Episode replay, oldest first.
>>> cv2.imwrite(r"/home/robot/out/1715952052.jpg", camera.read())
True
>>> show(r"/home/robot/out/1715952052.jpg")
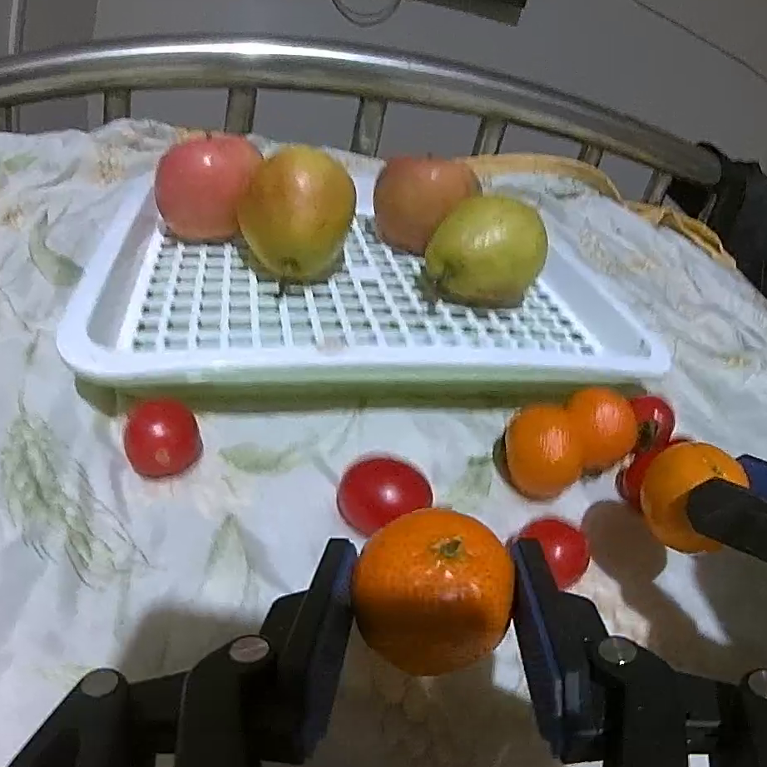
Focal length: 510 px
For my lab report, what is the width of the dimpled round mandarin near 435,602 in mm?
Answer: 36 mm
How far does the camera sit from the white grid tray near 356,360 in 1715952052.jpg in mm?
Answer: 197 mm
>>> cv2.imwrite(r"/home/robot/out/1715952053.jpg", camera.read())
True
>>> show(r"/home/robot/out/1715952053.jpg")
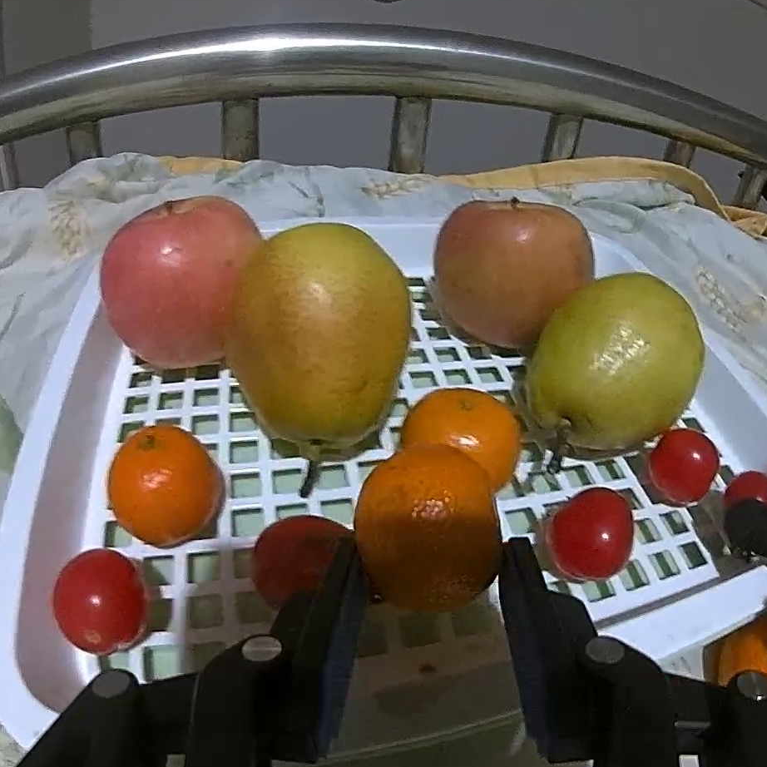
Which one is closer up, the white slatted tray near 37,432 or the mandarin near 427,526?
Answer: the mandarin
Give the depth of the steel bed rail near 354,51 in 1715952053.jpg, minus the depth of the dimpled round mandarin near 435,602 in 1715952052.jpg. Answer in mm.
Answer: 207 mm
